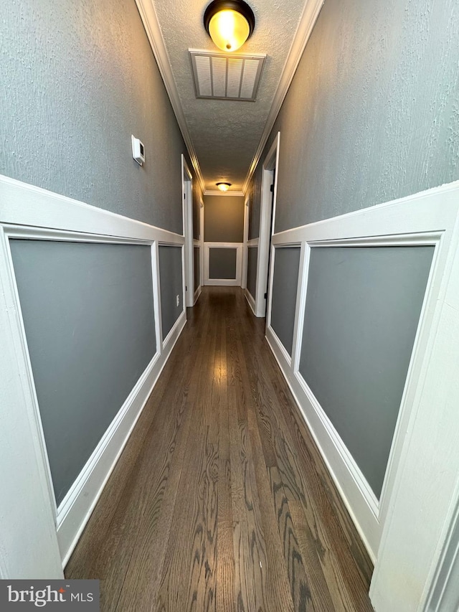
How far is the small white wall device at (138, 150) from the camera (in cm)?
123.0
